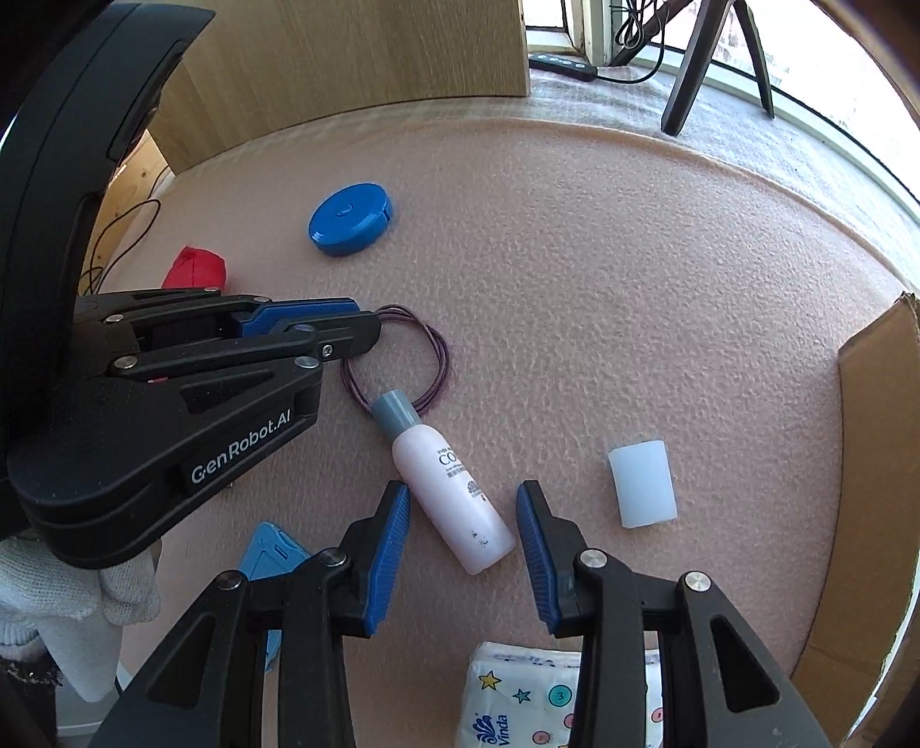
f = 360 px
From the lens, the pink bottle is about 11.3 centimeters away.
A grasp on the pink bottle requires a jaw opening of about 2.0 centimeters.
